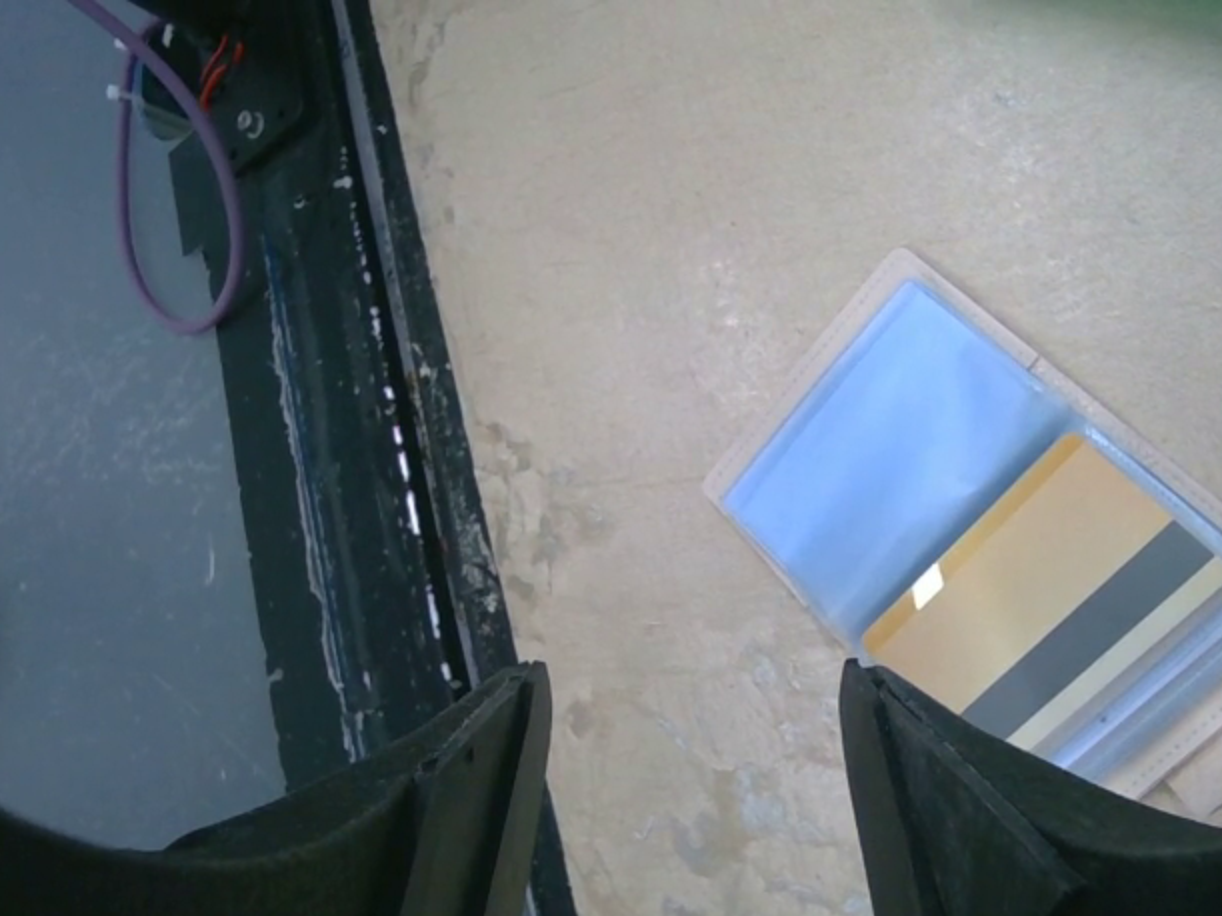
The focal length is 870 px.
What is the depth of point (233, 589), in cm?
42.9
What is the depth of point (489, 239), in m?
0.37
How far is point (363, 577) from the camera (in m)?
0.39
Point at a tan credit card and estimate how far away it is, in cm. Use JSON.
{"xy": [1077, 575], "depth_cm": 22.6}
